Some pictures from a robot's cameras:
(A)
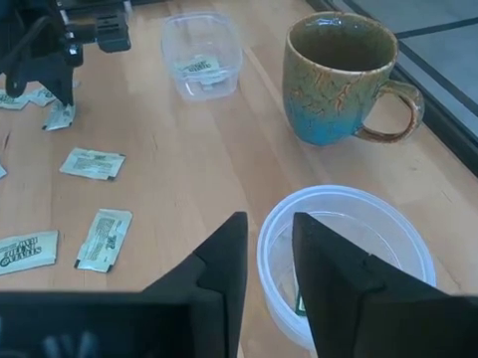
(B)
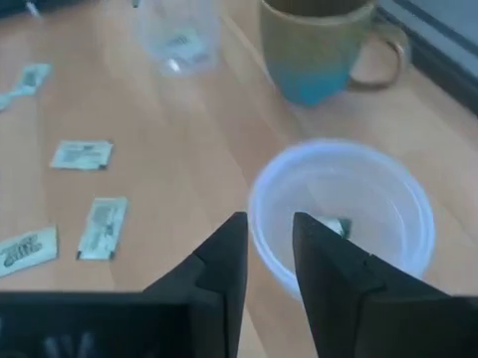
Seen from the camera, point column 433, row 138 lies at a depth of 32.0 cm.
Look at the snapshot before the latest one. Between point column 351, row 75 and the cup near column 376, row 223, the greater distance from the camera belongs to point column 351, row 75.
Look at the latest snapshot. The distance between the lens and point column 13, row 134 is 37.0 cm.
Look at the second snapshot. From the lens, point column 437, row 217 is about 27.5 cm away.
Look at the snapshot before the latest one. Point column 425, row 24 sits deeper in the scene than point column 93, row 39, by 190.9 cm.
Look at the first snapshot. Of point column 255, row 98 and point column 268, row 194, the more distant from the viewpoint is point column 255, row 98.
